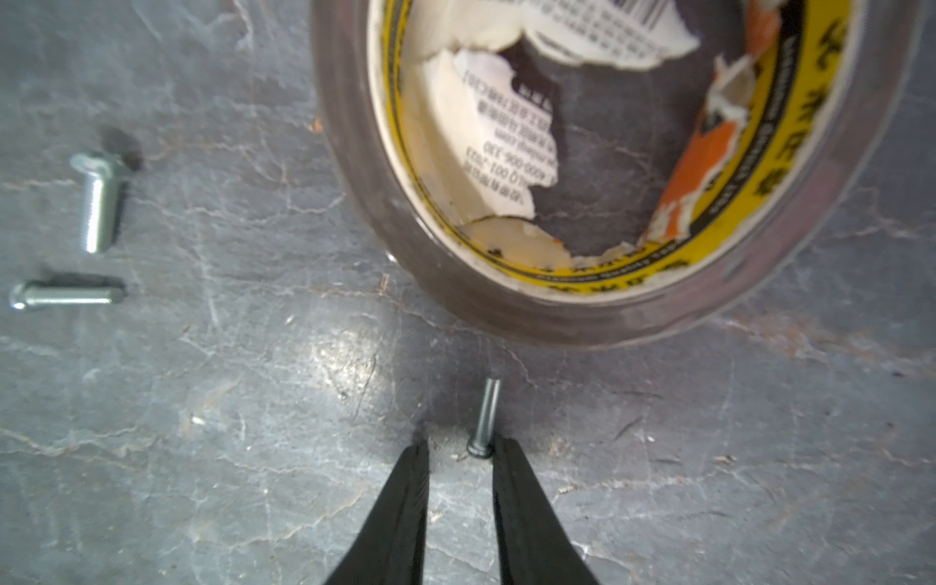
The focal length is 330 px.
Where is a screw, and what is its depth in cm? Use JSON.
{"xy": [479, 443], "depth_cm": 9.8}
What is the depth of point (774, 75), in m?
0.062
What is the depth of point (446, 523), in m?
0.105
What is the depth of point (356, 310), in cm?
8.9
